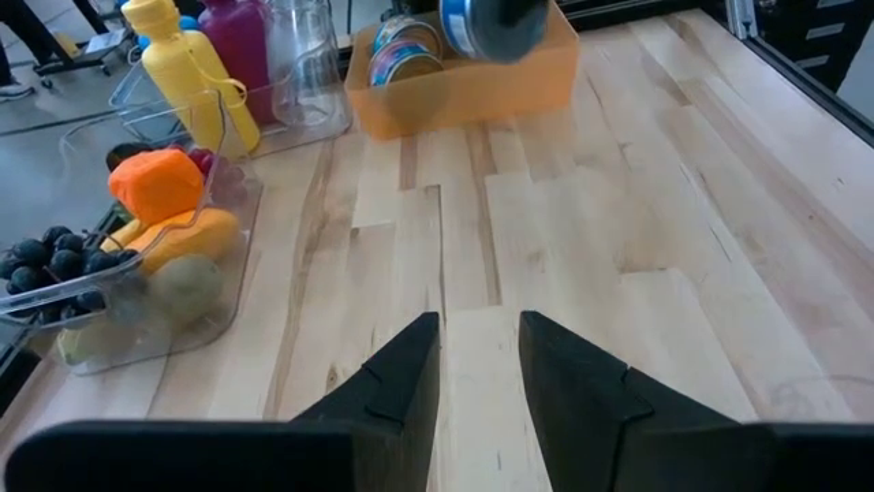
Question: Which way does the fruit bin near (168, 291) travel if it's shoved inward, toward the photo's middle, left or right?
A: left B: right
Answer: B

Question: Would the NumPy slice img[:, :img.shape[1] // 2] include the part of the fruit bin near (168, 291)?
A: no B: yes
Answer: B

